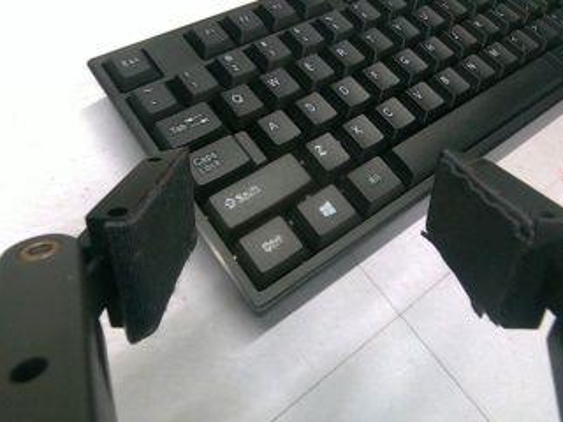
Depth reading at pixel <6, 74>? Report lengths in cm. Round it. 17
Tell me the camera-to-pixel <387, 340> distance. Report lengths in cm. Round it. 13
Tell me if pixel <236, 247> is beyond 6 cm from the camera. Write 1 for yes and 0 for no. 1
